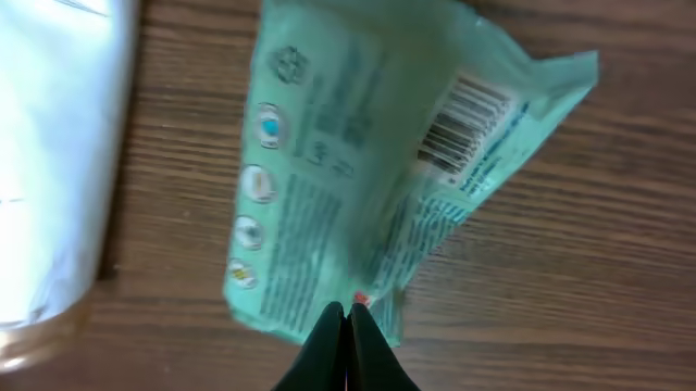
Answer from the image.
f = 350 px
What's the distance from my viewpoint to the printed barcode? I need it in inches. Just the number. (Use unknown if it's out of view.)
3.9
